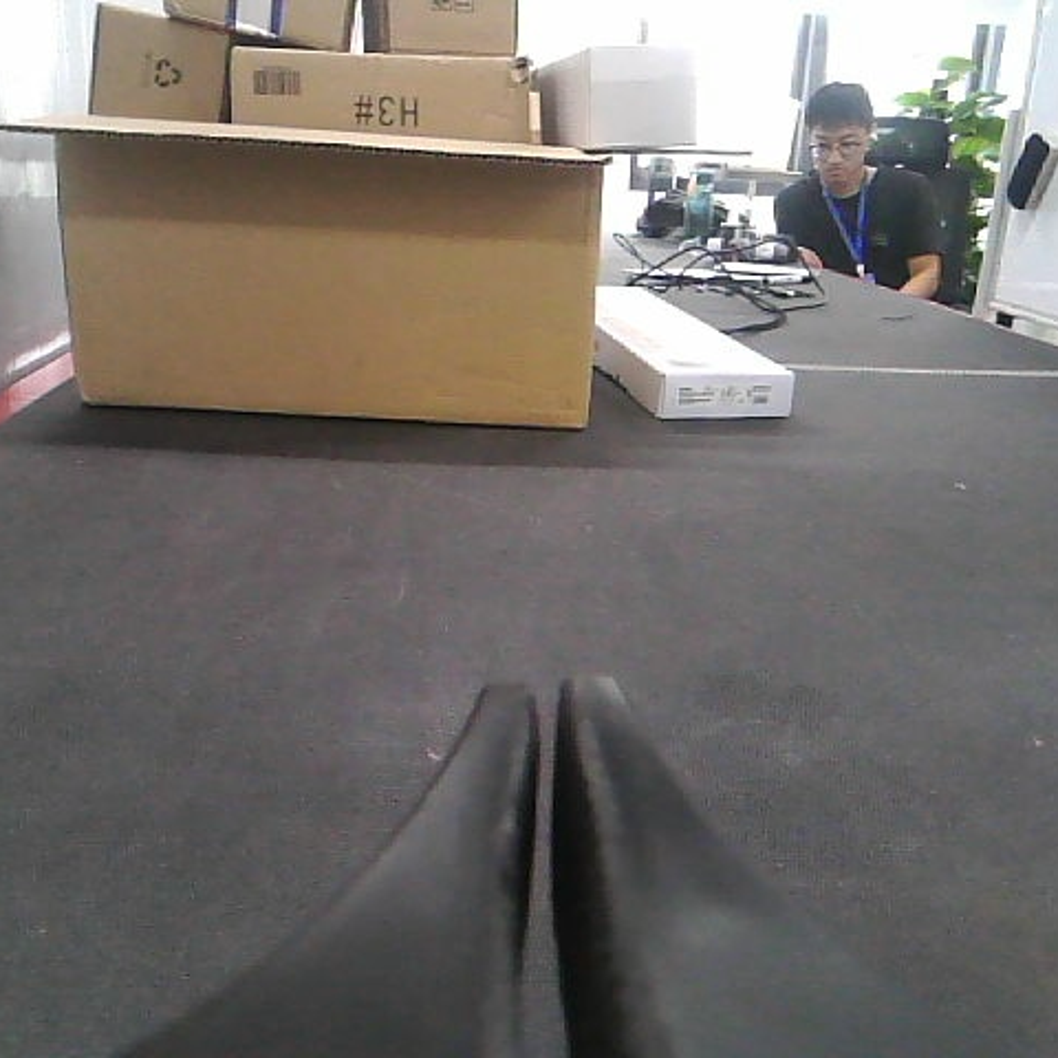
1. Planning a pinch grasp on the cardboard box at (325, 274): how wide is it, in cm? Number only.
24.8
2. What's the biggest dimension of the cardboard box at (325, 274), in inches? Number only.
17.5
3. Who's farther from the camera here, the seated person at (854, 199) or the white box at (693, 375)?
seated person
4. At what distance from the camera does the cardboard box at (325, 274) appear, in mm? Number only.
933
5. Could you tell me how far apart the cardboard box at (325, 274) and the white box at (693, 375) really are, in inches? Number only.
14.0
